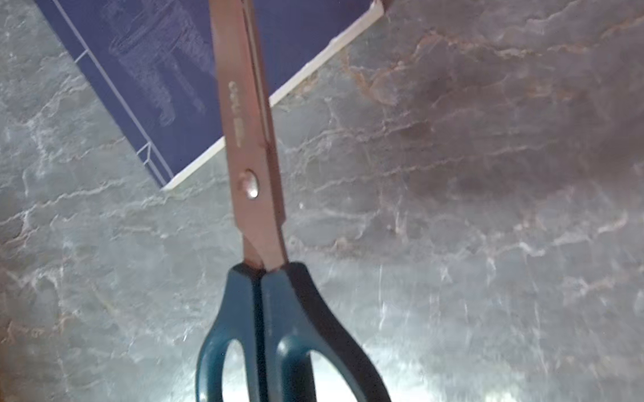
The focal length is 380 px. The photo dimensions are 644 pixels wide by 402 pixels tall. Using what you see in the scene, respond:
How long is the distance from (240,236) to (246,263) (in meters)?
0.098

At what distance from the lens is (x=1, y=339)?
0.778 ft

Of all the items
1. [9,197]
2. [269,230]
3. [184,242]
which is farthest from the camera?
[9,197]

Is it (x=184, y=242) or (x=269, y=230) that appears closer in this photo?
(x=269, y=230)

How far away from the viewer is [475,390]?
17.2 centimetres

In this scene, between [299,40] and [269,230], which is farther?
[299,40]

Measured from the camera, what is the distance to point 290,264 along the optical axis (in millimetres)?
96

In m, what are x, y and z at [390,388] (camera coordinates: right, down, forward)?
(0.034, 0.086, 0.182)

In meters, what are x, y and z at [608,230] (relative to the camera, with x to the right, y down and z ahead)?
(0.128, 0.012, 0.153)

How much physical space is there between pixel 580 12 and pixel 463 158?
0.076 m

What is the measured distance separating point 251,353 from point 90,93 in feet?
0.563

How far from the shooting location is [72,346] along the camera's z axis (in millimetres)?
226

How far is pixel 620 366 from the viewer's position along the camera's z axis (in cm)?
15.3

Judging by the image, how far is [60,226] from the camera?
0.224m

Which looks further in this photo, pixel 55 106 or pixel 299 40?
pixel 55 106

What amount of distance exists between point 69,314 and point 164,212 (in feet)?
0.248

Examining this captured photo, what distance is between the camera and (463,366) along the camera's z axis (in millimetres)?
173

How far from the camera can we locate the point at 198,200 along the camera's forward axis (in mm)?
203

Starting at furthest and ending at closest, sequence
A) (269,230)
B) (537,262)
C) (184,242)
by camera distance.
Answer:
1. (184,242)
2. (537,262)
3. (269,230)

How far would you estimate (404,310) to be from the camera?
17.9cm

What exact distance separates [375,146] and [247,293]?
0.331 ft

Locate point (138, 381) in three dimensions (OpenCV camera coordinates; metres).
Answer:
(-0.094, 0.089, 0.217)

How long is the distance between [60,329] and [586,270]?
0.878 feet
